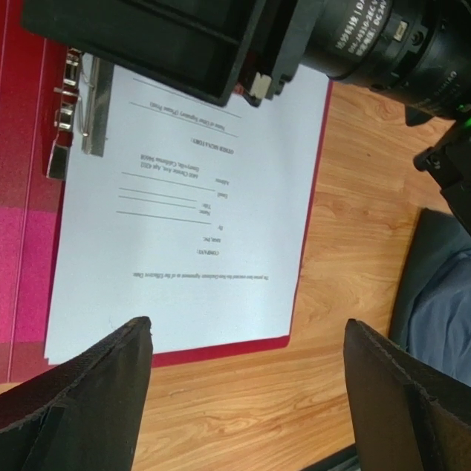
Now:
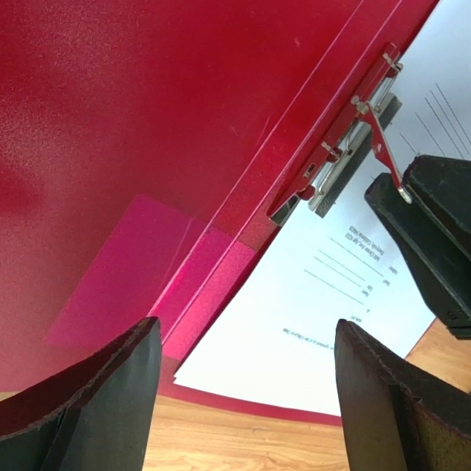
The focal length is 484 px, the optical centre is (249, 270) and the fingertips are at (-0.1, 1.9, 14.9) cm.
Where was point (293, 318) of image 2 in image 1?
[138, 260]
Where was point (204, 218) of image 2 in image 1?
out of view
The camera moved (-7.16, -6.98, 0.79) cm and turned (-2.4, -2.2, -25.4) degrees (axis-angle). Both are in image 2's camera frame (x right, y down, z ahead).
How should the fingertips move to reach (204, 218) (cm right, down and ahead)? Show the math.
In image 1: out of view, so can't triangulate
Depth by eye ≈ 21.8 cm
Right of the camera = (x - centre x) * depth / focal length = (204 - 249) * 21.8 / 484 = -2.0 cm
Down from the camera = (y - centre y) * depth / focal length = (218 - 270) * 21.8 / 484 = -2.3 cm
From the fingertips = (right, down, depth) - fingertips = (-2.0, -2.3, 21.8) - (-0.1, 1.9, 14.9) = (-1.9, -4.2, 6.9) cm
Would the fingertips close on that exact spot? no
